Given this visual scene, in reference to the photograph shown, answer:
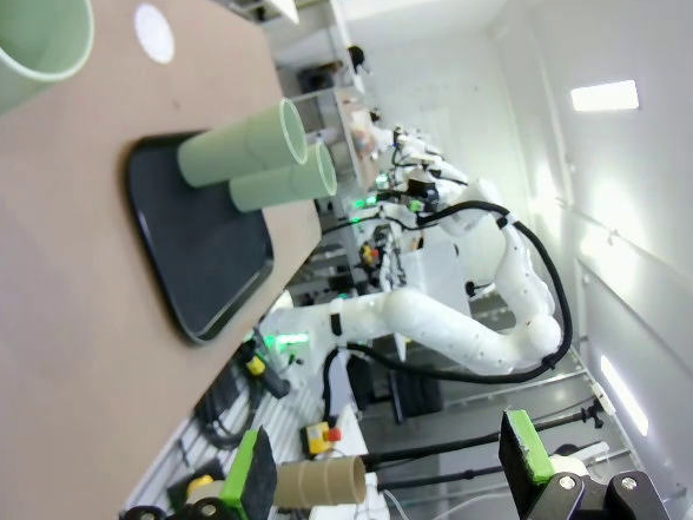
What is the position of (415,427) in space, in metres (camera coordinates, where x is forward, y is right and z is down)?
(3.624, 0.611, 1.488)

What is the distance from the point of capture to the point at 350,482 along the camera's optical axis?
659 millimetres

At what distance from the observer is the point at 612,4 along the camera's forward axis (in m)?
2.122

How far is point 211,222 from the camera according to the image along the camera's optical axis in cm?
60.0

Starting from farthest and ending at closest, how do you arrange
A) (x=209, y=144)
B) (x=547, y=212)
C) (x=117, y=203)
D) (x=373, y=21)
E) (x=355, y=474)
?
(x=547, y=212) → (x=373, y=21) → (x=355, y=474) → (x=209, y=144) → (x=117, y=203)

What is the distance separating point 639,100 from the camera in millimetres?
2200

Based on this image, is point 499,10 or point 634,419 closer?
point 634,419

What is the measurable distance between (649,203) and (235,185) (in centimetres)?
278.6

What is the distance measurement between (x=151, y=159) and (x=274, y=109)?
0.162 m

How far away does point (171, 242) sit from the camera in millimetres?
492

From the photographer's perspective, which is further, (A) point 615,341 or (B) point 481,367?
(A) point 615,341

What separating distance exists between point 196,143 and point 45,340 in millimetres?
338

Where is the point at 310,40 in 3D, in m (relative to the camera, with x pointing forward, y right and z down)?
(3.785, -0.351, -2.105)

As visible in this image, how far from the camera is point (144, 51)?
488 millimetres

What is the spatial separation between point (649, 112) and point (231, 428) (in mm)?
2830

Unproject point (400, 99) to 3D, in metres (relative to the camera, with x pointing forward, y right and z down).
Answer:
(4.541, 0.585, -1.774)

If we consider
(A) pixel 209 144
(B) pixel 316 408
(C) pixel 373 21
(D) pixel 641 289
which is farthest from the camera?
(C) pixel 373 21

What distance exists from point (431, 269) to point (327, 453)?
177.2cm

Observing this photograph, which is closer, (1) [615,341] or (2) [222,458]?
(2) [222,458]

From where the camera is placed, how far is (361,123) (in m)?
2.375

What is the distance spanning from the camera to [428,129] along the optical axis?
457.2 centimetres

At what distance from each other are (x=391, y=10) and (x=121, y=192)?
384.8 centimetres

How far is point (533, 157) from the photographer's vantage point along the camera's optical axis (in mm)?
4260
